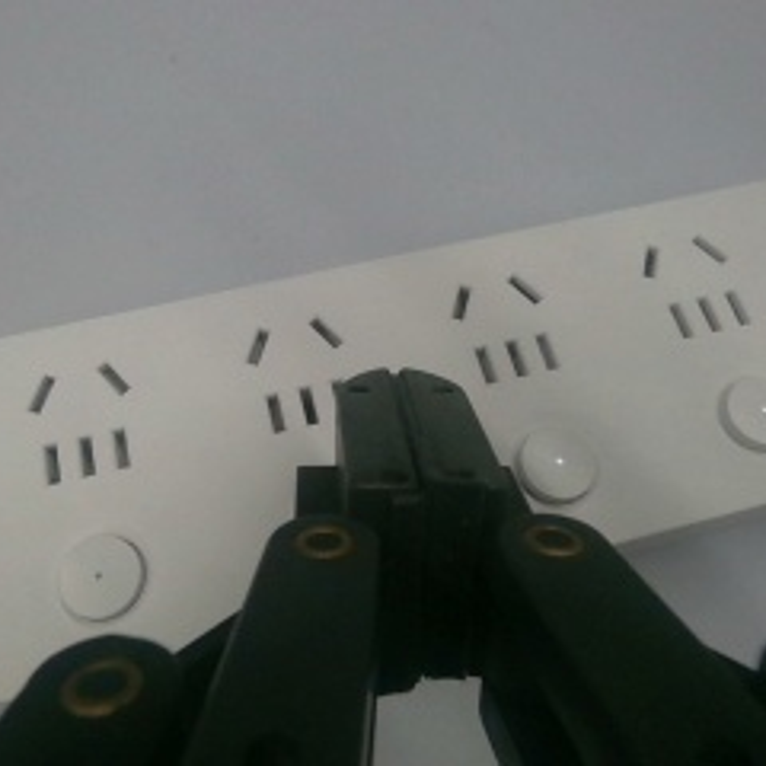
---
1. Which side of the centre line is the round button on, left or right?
Left.
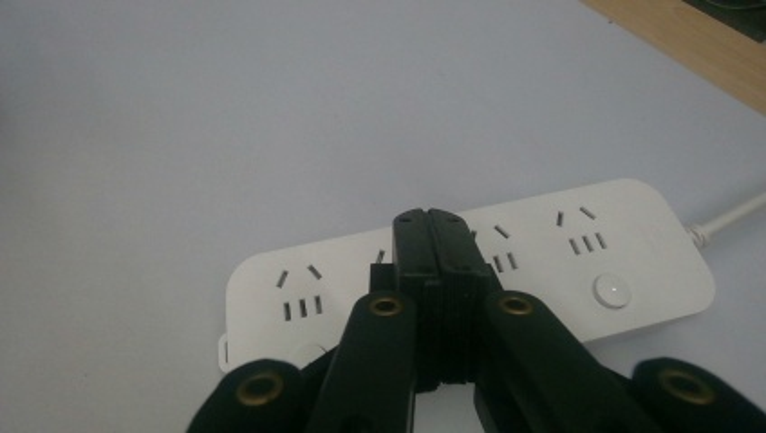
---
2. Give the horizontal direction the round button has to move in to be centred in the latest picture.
Left.
